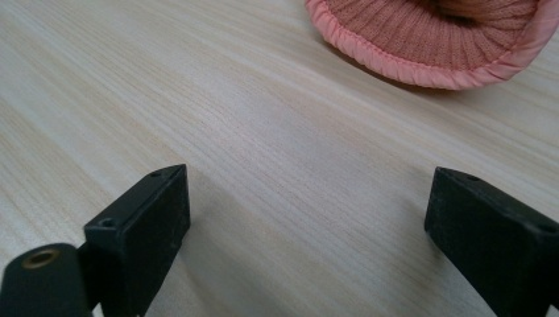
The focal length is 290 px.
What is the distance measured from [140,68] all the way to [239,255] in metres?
0.102

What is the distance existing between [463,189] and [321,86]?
0.077 metres

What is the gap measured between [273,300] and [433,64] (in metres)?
0.112

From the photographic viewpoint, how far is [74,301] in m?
0.041

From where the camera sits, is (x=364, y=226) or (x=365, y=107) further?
(x=365, y=107)

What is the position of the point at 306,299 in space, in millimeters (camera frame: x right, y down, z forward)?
(9, 45, 91)

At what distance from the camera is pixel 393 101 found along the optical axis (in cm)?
12.8

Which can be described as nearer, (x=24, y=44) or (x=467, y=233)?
(x=467, y=233)

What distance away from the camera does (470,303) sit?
90 mm

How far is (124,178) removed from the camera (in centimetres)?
11.0

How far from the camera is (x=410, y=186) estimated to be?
0.109 metres

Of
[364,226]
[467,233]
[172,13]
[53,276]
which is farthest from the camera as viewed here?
[172,13]

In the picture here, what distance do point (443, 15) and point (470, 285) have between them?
0.341 ft

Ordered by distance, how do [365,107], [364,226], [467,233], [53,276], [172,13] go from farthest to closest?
1. [172,13]
2. [365,107]
3. [364,226]
4. [467,233]
5. [53,276]

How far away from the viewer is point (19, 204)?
105 millimetres

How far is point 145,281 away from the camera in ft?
0.198

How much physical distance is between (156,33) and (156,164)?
3.08 inches

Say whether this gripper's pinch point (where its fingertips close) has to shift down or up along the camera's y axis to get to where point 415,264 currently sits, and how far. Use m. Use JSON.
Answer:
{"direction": "down", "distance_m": 0.029}

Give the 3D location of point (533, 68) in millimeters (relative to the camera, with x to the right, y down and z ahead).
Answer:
(123, -44, 138)

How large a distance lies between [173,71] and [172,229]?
0.091 meters

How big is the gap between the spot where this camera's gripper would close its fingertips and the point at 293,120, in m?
0.025

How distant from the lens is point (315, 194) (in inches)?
4.22

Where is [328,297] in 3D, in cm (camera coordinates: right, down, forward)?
(1.6, 4.4, 9.1)

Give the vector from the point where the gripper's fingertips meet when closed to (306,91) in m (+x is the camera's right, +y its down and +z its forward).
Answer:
(0.004, -0.037, 0.019)

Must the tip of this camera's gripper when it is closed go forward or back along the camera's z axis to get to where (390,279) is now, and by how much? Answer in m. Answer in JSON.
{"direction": "back", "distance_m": 0.019}

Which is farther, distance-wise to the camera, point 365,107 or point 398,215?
point 365,107

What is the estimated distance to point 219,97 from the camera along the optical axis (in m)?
0.129
